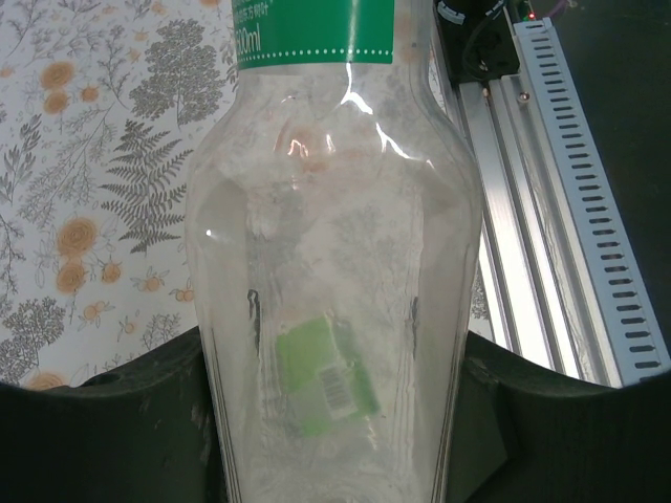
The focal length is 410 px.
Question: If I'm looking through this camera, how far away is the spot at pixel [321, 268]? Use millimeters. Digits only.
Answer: 71

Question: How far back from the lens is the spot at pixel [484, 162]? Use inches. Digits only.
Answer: 15.2

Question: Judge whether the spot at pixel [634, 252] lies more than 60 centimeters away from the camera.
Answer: no

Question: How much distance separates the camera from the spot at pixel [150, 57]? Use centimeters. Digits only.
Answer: 46.8

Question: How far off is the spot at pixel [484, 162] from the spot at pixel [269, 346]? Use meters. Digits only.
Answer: 0.362

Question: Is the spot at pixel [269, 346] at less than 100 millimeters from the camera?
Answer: yes

